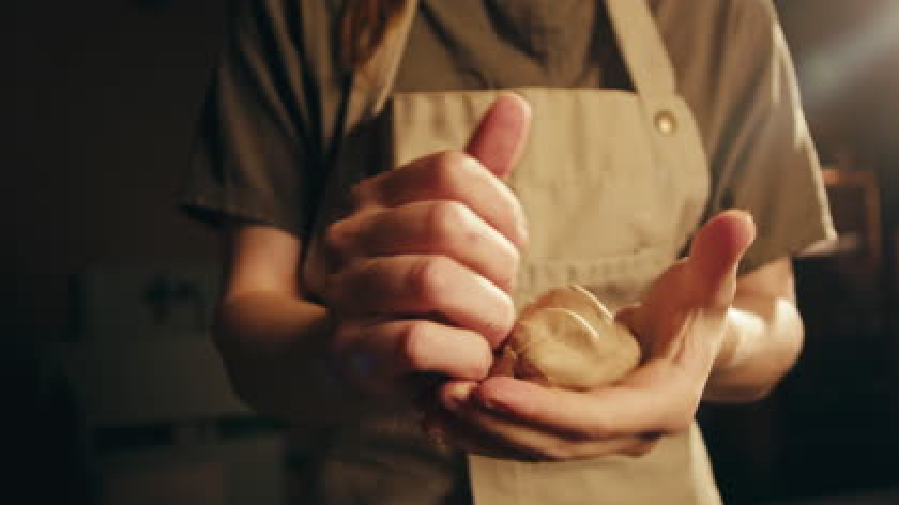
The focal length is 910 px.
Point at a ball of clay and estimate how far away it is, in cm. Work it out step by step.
Pixel: (570, 343)
Edge pixels: (508, 341), (638, 345)
Size in pixels = √((638 − 508)² + (345 − 341)²) = 130 px
True size ≈ 5.5 cm
Distance = focal length × true size / size in pixels = 910 × 5.5 / 130 = 38.5 cm
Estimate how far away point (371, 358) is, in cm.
34.3
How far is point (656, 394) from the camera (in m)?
0.365
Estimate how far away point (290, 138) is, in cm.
53.3
